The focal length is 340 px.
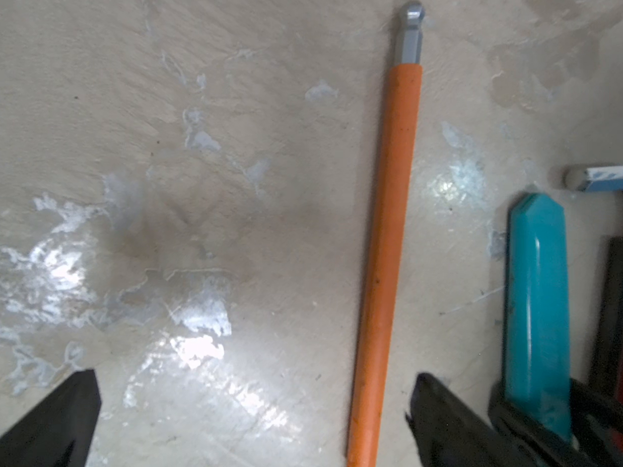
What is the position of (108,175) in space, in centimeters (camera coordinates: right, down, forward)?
(-7.0, -1.8, 10.6)

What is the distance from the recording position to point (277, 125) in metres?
0.123

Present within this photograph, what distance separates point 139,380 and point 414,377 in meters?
0.117

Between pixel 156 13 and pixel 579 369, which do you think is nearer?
pixel 156 13

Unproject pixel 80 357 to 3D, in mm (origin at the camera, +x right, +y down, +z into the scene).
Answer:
(-84, 42, 114)

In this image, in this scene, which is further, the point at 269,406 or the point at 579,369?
the point at 579,369

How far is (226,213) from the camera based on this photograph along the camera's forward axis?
0.123 metres

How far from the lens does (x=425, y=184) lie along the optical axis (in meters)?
0.151

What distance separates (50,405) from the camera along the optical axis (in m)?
0.073

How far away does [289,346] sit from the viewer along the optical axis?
14.3 cm

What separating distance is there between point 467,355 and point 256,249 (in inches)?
4.39

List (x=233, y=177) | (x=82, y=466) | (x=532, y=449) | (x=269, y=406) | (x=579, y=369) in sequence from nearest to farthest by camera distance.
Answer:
(x=82, y=466) < (x=233, y=177) < (x=269, y=406) < (x=532, y=449) < (x=579, y=369)

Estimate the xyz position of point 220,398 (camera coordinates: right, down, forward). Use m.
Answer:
(-0.037, 0.061, 0.136)

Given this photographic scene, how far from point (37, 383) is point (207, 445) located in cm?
6.8

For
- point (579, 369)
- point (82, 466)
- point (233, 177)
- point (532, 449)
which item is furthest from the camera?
point (579, 369)

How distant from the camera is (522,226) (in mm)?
164

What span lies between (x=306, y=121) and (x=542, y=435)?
0.152m

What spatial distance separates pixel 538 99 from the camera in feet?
0.534

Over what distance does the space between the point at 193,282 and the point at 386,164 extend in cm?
8.4

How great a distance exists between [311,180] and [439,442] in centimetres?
8.3

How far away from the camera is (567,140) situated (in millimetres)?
172

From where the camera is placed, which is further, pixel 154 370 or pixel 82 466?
pixel 154 370

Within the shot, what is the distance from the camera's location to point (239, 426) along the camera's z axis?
0.142m
